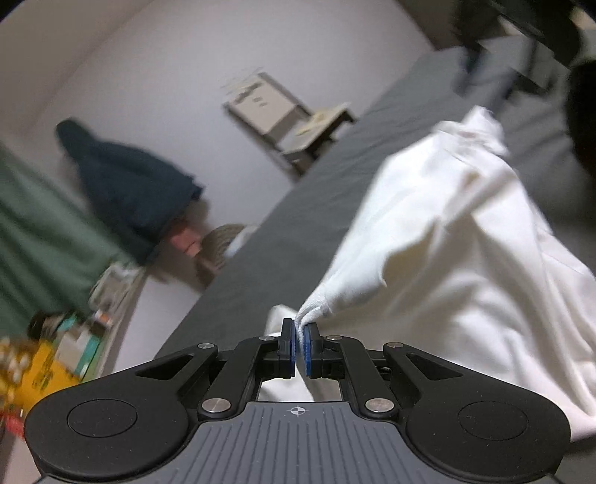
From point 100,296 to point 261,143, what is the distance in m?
1.497

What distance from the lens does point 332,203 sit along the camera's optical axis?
65.7cm

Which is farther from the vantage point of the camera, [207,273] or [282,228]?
[207,273]

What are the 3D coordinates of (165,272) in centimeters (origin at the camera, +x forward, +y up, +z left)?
(169.9, -8.4, 85.5)

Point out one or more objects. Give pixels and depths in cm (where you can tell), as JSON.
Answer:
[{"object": "grey bed", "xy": [316, 178], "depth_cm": 82.2}, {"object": "green curtain", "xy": [34, 231]}, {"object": "dark blue cloth", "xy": [130, 186], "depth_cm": 129.5}, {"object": "white garment", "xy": [446, 231]}, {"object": "small pale nightstand", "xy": [282, 115], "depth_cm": 187.7}]

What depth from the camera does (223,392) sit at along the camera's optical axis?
67 mm

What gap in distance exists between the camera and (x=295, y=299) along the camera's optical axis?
1.695ft

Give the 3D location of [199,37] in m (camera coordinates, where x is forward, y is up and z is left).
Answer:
(1.504, 1.644, 0.721)

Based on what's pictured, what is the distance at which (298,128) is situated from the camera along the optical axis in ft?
6.332

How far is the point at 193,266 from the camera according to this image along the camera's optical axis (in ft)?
6.208

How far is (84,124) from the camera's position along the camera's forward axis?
1.343 m

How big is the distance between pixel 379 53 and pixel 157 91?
1.984m

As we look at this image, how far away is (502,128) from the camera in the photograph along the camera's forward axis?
37.1 cm

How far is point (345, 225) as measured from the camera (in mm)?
553

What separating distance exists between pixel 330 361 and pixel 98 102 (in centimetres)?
216.5

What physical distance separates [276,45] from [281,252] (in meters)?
1.978

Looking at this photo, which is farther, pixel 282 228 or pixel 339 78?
pixel 339 78

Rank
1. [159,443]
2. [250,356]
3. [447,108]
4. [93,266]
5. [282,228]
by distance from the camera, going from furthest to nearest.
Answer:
1. [93,266]
2. [282,228]
3. [447,108]
4. [250,356]
5. [159,443]
